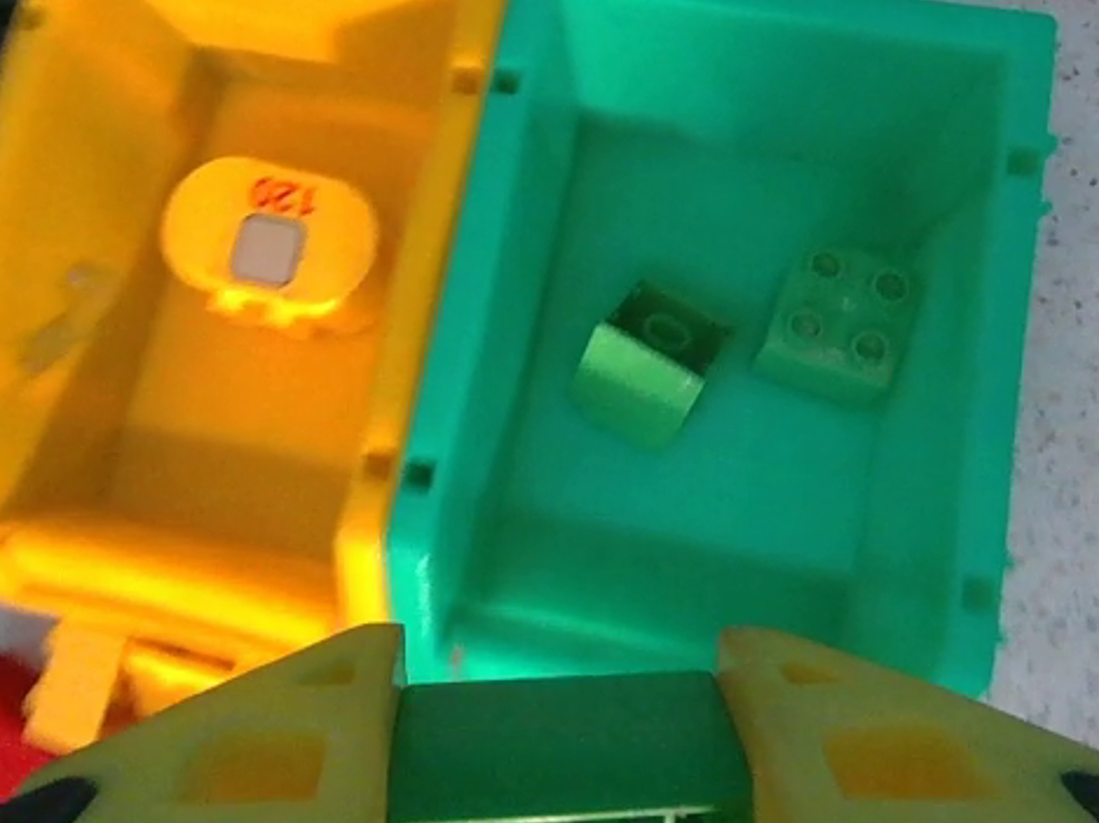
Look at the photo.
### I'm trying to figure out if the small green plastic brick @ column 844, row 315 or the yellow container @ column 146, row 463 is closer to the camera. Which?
The small green plastic brick.

